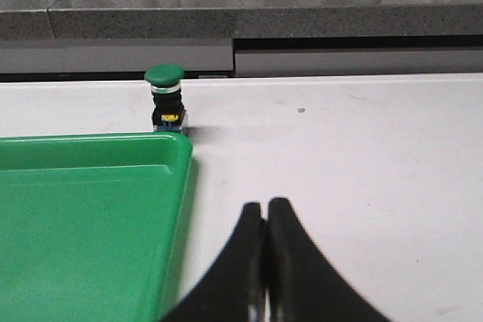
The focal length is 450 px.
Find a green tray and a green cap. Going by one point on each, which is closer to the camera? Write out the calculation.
Green tray: pixel (75, 213), depth ≈ 37.2 cm
Green cap: pixel (165, 75), depth ≈ 43.1 cm
Comparison: 37.2 < 43.1
Answer: green tray
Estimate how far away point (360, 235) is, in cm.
34.9
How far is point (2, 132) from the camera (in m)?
0.49
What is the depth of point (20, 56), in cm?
58.5
